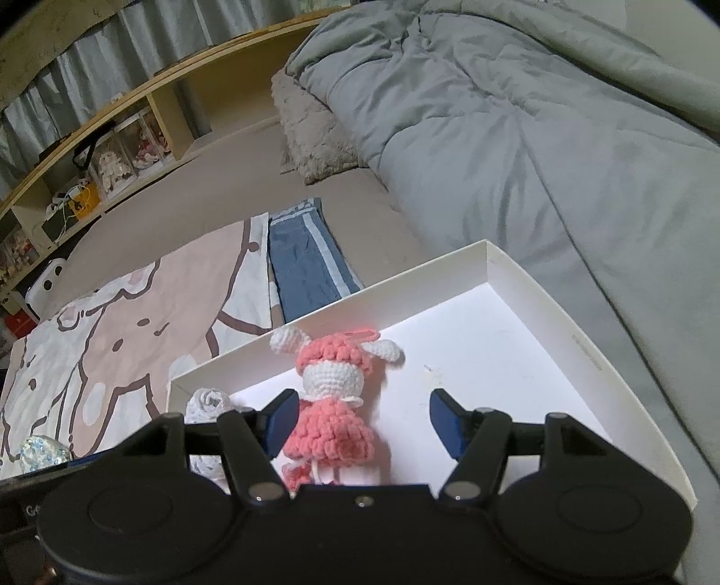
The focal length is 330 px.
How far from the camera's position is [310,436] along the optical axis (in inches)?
7.85

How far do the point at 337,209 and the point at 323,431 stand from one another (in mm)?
390

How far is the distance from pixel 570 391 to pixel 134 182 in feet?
4.030

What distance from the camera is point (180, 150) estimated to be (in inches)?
33.30

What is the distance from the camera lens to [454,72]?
39.9 centimetres

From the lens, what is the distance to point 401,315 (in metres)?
0.297

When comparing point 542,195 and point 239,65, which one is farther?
point 239,65

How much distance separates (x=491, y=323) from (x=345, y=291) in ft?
0.517

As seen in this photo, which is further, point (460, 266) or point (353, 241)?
point (353, 241)

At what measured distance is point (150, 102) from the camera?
66.2 cm

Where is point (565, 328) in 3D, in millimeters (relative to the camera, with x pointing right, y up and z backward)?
(141, -12, -209)

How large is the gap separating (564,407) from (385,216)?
0.350m

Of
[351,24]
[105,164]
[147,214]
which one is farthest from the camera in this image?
[105,164]

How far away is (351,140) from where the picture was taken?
1.598 ft

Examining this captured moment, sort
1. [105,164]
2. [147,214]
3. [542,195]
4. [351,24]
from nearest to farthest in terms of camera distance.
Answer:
1. [542,195]
2. [351,24]
3. [147,214]
4. [105,164]

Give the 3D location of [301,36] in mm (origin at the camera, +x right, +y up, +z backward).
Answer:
(-231, 953, -849)

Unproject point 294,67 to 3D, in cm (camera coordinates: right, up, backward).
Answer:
(-14.5, 48.5, -52.3)

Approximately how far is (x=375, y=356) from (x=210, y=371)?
0.146 m

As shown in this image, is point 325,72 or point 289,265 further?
point 325,72

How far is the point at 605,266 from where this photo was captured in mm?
189

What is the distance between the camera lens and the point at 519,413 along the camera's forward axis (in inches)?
8.65

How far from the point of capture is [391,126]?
0.413 meters

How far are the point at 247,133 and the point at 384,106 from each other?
60.3 cm
